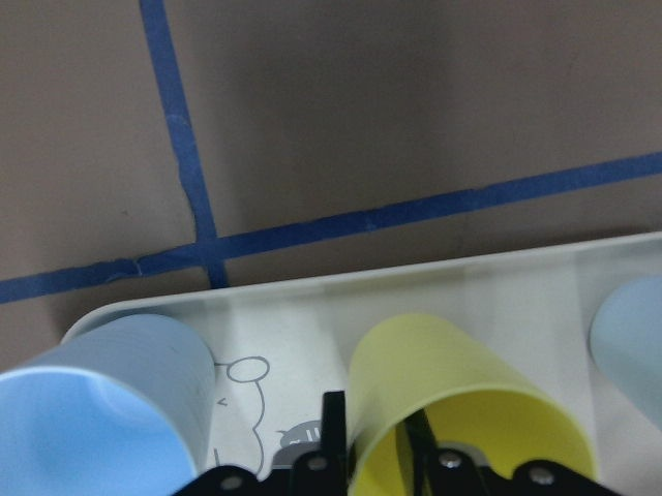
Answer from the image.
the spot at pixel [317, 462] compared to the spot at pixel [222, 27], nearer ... The spot at pixel [317, 462]
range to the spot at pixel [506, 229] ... 21.9 cm
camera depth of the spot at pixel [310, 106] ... 20.3 cm
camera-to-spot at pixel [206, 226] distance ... 20.8 cm
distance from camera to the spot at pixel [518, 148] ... 21.3 cm
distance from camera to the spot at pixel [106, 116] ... 19.7 cm
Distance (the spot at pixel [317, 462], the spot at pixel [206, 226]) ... 12.4 cm
